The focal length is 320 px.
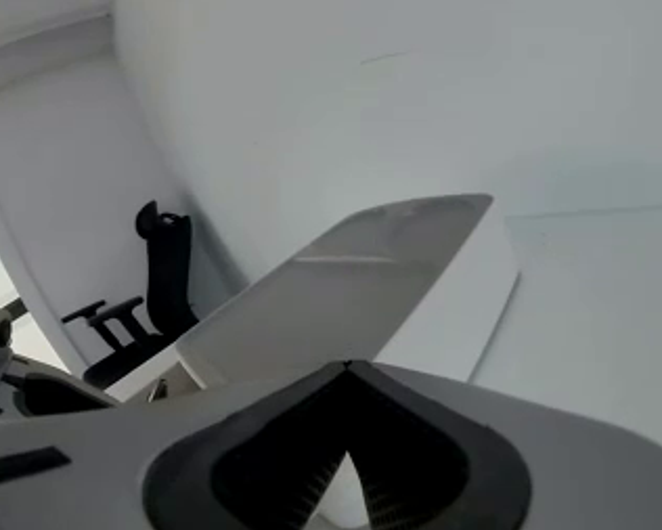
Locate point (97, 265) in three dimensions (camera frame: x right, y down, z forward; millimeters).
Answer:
(-1271, 39, 1533)

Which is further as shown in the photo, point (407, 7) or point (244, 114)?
point (244, 114)

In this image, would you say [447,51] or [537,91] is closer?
[537,91]

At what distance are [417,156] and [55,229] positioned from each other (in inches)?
73.41

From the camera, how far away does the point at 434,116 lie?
36.2 cm

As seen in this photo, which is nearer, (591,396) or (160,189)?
(591,396)

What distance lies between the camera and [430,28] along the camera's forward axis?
0.962 ft

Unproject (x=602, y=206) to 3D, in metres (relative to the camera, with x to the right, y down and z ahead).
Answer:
(0.297, -0.054, 0.276)

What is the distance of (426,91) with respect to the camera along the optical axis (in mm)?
349

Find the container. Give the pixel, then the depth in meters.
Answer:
(357, 260), 0.250 meters

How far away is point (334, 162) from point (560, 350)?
46.7 cm

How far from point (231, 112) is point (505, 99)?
67.1cm

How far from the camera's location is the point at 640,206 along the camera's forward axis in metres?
0.244

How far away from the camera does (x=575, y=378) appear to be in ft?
0.577

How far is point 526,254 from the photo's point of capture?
300 millimetres

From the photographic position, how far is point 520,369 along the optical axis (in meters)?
0.206

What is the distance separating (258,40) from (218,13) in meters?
0.167

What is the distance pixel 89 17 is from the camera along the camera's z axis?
1041mm
